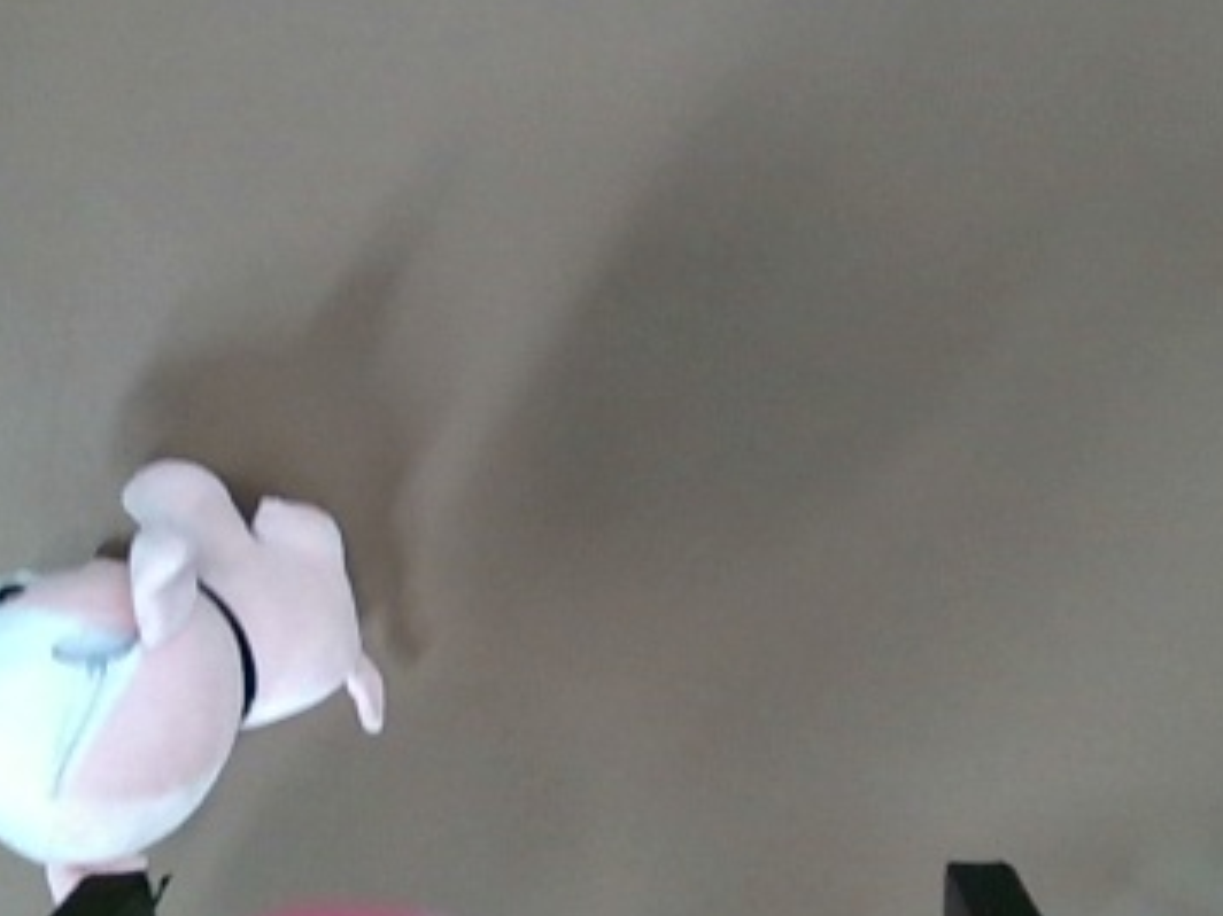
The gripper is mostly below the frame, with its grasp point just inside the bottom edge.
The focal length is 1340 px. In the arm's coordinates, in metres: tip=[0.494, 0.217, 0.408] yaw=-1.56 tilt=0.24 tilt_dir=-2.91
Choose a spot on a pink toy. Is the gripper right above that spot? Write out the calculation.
Pink toy: at (84, 697)
Where the gripper would land: (548, 204)
Error right in the picture ≈ -0.154 m
Error up in the picture ≈ -0.125 m
Picture right, in the arm's axes = (cos(yaw), sin(yaw)) = (cos(-1.56), sin(-1.56)) = (0.011, -1.000)
Picture up, in the arm's axes = (-sin(yaw), cos(yaw)) = (1.000, 0.011)
Move = error right × picture right + error up × picture up = -0.154 × (0.011, -1.000) + (-0.125) × (1.000, 0.011) = (-0.127, 0.153) m
Goal = tip + move = (0.494, 0.217) + (-0.127, 0.153) = (0.367, 0.370) m
Distance to move = √((-0.127)² + 0.153²) = 0.199 m
Lined up (within 0.02 m)? 0.199 ≥ 0.02, so no
